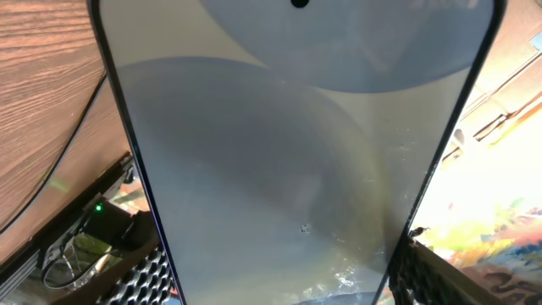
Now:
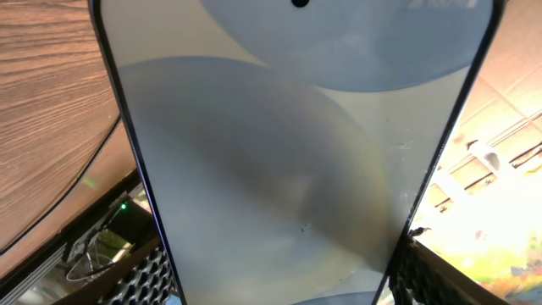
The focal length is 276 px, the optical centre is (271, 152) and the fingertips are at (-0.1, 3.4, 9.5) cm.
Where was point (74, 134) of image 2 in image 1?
[34, 134]
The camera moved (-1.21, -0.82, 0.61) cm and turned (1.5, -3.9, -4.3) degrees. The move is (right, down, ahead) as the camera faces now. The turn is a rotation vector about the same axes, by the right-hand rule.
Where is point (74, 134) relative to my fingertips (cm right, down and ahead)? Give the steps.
Same point in image 1: (34, 134)
Lens distortion: small
With the camera's turn undone = (34, 134) rotated by (-1.5, 3.9, 4.3) degrees = (67, 126)
Disparity in y = 126 − 134 = -8 px, too small to triangulate
Depth by eye ≈ 27.0 cm
Right of the camera ≈ -19.5 cm
Down from the camera ≈ -1.8 cm
From the fingertips = (right, down, depth) − fingertips = (-19.5, -1.8, 27.0) − (-0.1, 3.4, 9.5) = (-19.4, -5.2, 17.5) cm
Is that point where the fingertips would close? no
